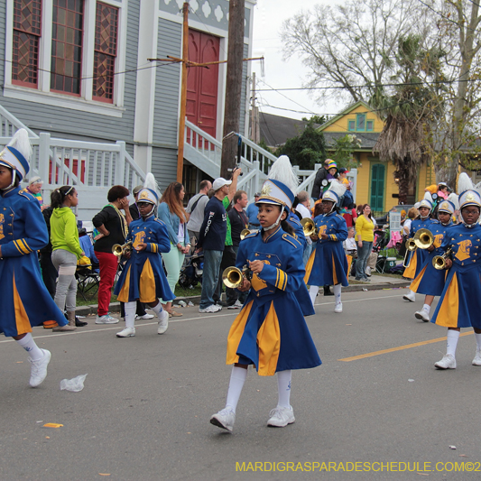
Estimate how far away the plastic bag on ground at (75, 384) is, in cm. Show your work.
Opposite edges: (60, 384), (85, 378)
Real size ≈ 24.4 cm
Size in pixels = √((85 − 60)² + (384 − 378)²) = 26 px
Focal length ≈ 670 px
Depth = focal length × real size ÷ size in pixels = 670 × 24.4 ÷ 26 = 628.8 cm
